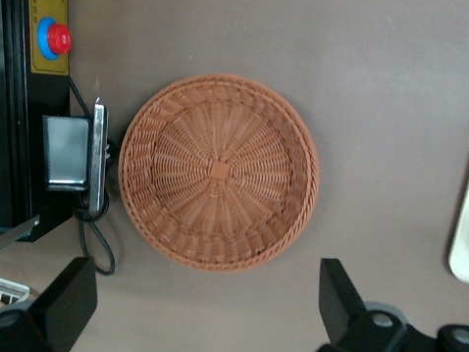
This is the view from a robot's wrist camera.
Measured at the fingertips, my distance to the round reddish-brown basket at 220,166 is 0.43 m.
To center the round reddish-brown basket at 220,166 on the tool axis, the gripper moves 0.01 m to the left and 0.06 m down.
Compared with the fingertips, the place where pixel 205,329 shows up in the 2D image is lower.
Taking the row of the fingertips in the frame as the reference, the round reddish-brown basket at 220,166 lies above it.
